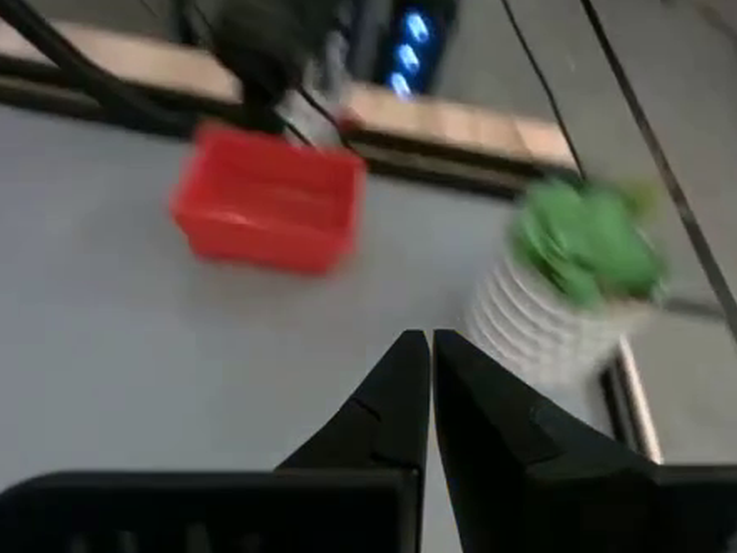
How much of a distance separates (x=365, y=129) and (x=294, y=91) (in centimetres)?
9.3

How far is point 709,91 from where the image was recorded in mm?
2580

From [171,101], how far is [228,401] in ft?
1.16

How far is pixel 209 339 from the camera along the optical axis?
44.1 centimetres

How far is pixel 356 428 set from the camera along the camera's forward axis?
67 mm

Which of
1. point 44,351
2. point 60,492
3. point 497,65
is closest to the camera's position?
point 60,492

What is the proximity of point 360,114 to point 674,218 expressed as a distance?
1714mm

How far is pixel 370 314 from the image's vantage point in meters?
0.48

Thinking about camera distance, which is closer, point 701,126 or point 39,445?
point 39,445

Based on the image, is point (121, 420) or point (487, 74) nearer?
point (121, 420)

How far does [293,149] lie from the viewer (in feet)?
1.65

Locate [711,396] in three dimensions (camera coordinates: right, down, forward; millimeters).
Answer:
(875, 308, 1348)

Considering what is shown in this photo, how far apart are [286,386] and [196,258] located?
14.8cm

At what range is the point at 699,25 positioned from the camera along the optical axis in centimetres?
305.9

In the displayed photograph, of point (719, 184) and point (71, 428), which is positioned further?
point (719, 184)

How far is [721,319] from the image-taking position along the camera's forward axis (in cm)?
165.1

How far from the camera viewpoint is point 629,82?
249.2 centimetres

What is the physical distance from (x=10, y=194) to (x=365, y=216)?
325 millimetres

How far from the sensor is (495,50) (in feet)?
7.94

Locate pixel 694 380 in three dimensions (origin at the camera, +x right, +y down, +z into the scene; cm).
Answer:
(84.8, 27.0, 137.5)

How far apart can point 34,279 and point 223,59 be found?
25.9 cm

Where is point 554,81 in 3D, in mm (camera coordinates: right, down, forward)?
(826, -869, 2360)

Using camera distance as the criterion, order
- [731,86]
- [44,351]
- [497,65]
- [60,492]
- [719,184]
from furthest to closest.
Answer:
[731,86], [497,65], [719,184], [44,351], [60,492]
